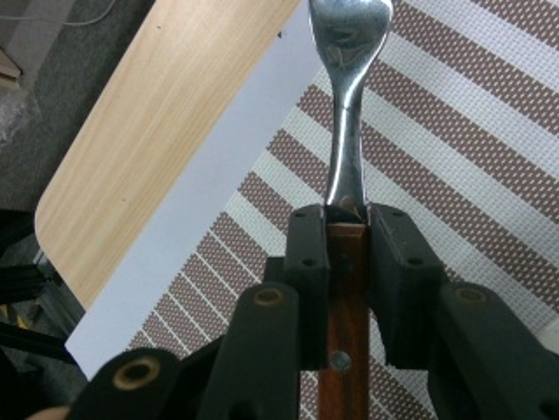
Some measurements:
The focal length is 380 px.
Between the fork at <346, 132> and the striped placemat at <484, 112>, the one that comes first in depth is the fork.
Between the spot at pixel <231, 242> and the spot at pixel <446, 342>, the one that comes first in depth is the spot at pixel <446, 342>.
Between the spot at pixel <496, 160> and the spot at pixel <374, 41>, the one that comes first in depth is the spot at pixel <374, 41>.
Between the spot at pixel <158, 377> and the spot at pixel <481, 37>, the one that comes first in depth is the spot at pixel <158, 377>.
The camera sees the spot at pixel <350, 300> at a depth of 0.09 meters.
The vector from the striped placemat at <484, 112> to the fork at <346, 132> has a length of 0.07 meters.
